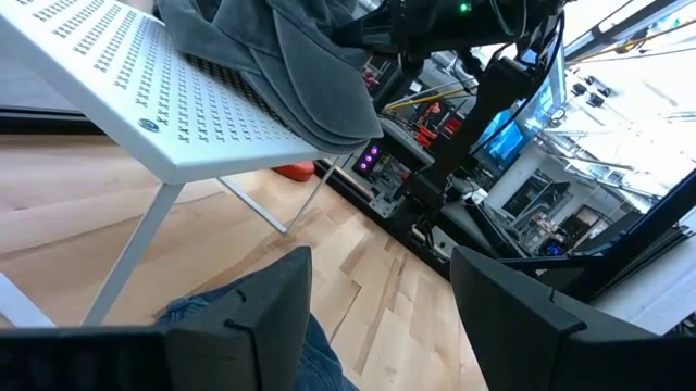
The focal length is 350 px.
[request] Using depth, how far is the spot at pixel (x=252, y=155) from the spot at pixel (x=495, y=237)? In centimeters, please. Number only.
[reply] 107.5
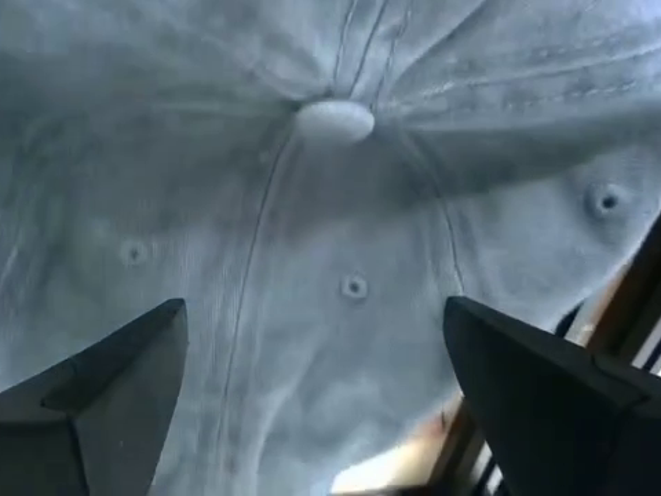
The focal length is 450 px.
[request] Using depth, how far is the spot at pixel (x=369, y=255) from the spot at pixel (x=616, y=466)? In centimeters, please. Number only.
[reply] 7.9
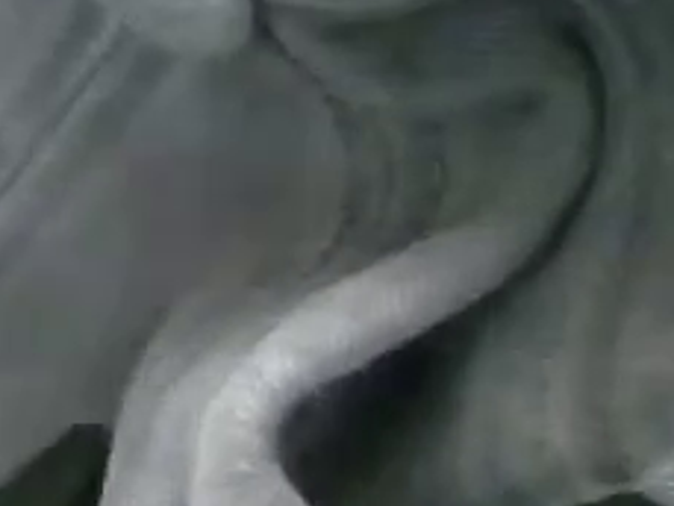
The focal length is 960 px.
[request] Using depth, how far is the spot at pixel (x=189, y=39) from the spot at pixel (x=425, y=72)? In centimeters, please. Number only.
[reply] 2.2
